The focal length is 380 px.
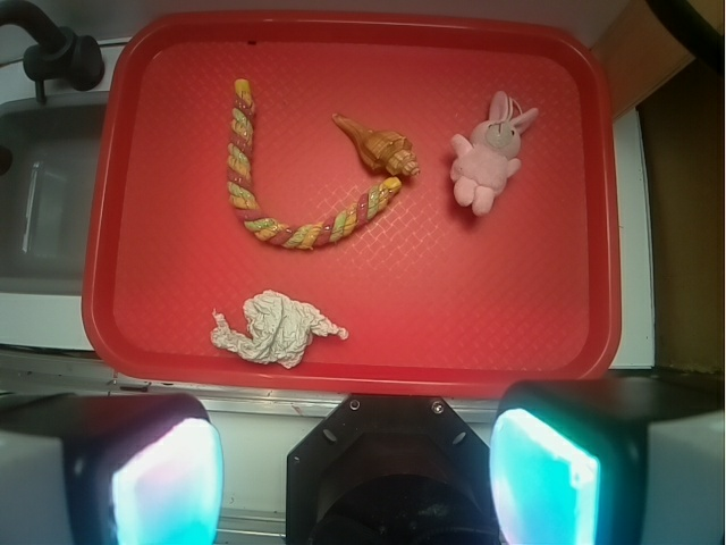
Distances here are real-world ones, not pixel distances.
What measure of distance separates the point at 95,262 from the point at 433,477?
0.922 feet

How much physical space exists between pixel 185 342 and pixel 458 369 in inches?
8.25

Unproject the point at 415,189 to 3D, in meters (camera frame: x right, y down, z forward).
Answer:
(0.056, -0.070, 0.294)

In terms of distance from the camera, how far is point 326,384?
0.271m

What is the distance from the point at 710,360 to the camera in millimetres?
243

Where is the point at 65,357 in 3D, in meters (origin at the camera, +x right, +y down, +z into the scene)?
(-0.229, 0.065, 0.292)

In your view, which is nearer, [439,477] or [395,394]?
[439,477]

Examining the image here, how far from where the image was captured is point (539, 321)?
283 millimetres

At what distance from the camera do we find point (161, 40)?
0.995 ft

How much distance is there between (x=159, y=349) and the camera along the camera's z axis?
285mm

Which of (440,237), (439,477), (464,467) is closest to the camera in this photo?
(439,477)

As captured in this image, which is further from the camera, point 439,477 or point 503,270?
point 503,270

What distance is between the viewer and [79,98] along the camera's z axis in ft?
1.027

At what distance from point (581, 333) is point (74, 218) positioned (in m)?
0.424

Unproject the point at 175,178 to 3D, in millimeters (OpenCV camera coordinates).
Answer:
(-137, -80, 298)

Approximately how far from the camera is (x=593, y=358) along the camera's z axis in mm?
273

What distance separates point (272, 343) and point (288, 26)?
256mm

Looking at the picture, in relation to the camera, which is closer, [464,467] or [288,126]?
[464,467]

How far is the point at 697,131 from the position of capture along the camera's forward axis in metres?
0.247

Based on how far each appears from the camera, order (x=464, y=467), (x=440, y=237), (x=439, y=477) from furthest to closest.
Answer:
(x=440, y=237)
(x=464, y=467)
(x=439, y=477)

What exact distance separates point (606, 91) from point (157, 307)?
15.70 inches

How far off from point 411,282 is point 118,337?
0.231 metres

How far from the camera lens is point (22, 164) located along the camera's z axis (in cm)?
30.9
